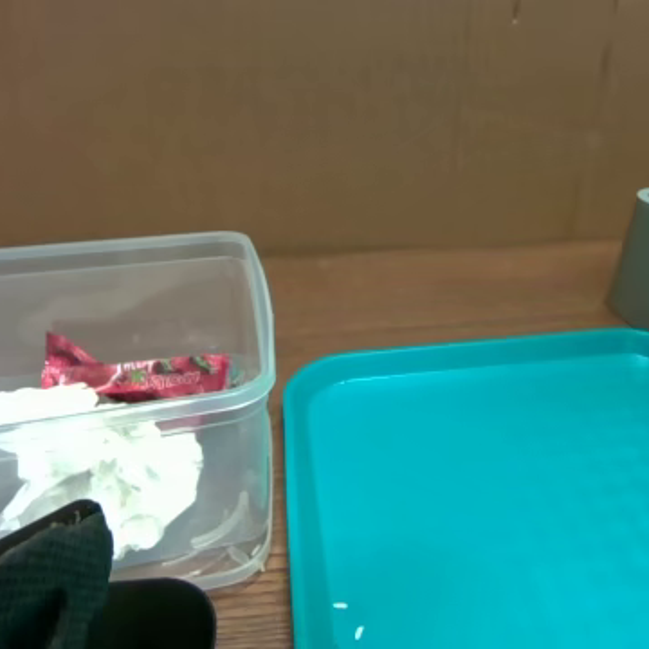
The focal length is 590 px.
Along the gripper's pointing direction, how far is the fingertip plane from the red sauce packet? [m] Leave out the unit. 0.223
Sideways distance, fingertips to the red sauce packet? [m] left 0.153
